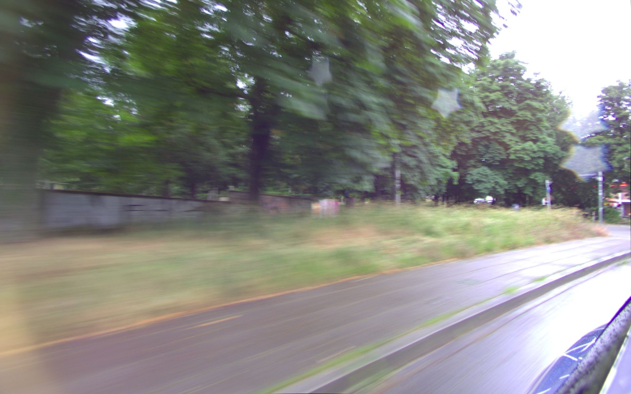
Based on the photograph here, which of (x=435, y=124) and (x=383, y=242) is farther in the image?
(x=435, y=124)

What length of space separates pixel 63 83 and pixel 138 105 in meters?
1.11

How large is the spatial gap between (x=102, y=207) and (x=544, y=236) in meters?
16.3

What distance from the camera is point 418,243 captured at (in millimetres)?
8087

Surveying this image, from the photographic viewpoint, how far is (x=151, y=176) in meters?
19.0

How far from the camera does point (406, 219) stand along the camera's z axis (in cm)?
941

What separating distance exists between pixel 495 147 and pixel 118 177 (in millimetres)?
33105

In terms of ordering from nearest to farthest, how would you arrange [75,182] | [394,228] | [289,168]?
[394,228]
[289,168]
[75,182]

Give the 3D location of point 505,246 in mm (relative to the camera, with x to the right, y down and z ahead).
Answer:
(5583, 1465, 9369)

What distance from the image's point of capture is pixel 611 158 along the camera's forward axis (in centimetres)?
3411

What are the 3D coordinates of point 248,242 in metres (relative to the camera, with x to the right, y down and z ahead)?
(-1.18, 0.90, 6.18)

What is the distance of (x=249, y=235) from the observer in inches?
280

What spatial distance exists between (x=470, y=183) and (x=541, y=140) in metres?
7.97

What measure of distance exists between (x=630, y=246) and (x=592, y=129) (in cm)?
2710

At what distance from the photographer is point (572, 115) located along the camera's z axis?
3742 cm

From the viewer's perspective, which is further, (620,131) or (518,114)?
(518,114)

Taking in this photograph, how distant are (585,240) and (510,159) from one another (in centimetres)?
2551

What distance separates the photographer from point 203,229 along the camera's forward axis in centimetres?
670

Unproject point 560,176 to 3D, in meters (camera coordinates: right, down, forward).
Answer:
(33.76, -2.18, 44.11)

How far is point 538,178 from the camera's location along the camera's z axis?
106 feet

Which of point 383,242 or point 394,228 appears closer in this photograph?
point 383,242

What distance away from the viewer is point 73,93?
20.0ft

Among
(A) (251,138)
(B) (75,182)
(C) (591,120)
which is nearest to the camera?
(A) (251,138)
